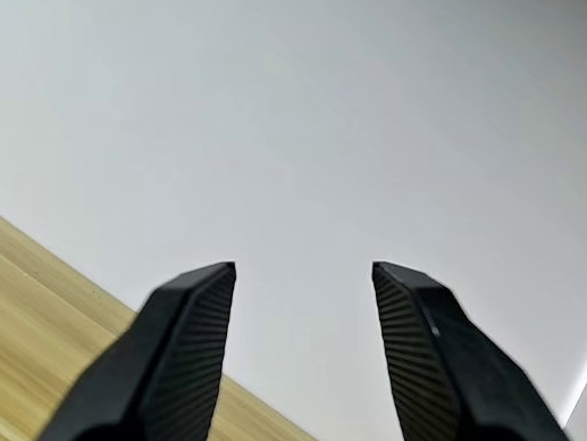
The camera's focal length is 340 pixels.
Compute the depth of the point at column 547, row 409 in camera coordinates. Tell me briefly.
Maybe 0.054 m.
Compute the depth of the point at column 51, row 440 in camera coordinates. Tell me briefly.
Maybe 0.045 m.
Compute the depth of the point at column 65, row 298 in camera coordinates. Tell me briefly.
Maybe 0.511 m.
